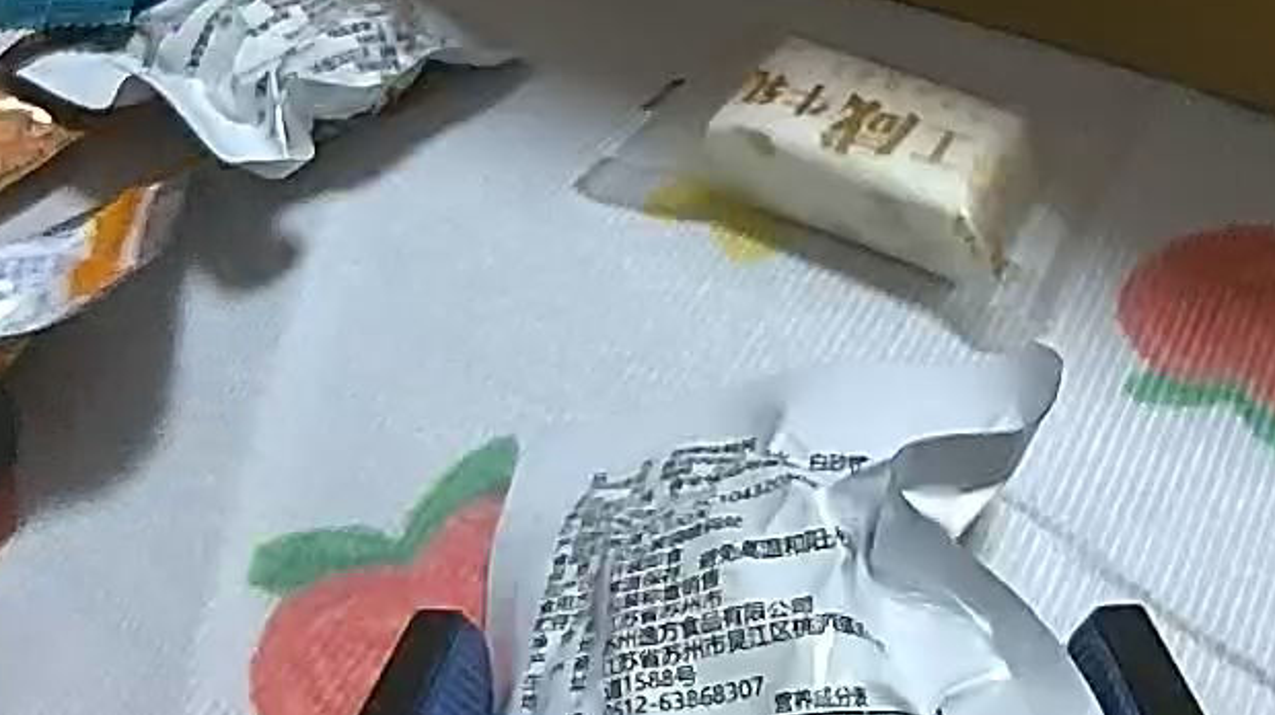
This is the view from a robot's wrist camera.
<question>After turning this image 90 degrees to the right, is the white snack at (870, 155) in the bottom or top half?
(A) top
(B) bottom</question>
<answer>B</answer>
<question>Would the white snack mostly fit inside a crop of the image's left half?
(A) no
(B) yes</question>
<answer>A</answer>
